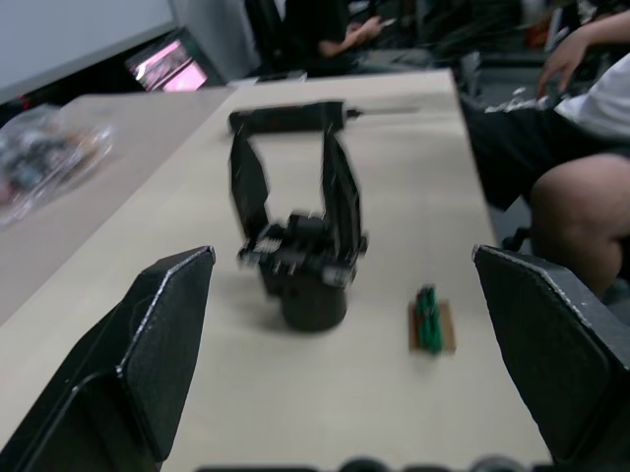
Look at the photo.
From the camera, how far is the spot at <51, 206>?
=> Maybe 465 mm.
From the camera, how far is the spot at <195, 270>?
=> Maybe 88 mm.
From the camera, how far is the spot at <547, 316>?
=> Maybe 71 mm.
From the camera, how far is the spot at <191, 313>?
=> Maybe 84 mm.
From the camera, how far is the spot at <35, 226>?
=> Maybe 435 mm.
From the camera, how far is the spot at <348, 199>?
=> Maybe 206 mm.
